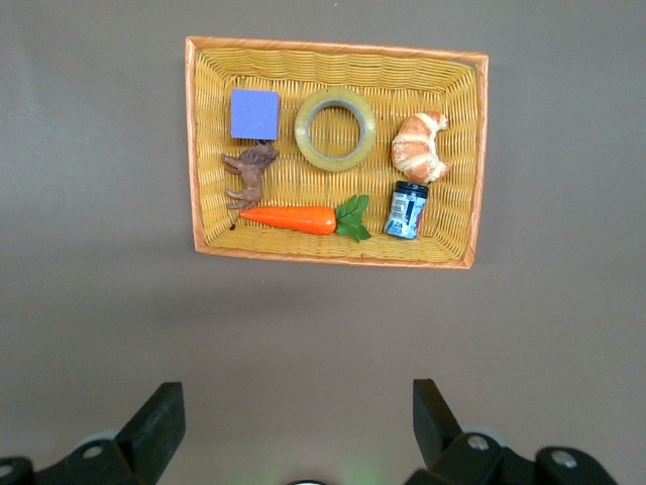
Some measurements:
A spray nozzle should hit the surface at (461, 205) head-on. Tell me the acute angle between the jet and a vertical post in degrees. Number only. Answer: 64
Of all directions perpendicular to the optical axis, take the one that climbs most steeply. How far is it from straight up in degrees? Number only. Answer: 80
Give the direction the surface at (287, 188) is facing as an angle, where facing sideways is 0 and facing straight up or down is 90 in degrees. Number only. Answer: 89
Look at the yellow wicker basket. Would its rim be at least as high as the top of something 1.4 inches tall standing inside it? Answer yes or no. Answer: Yes.
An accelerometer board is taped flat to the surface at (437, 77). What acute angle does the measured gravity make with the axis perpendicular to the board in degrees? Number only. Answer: 64
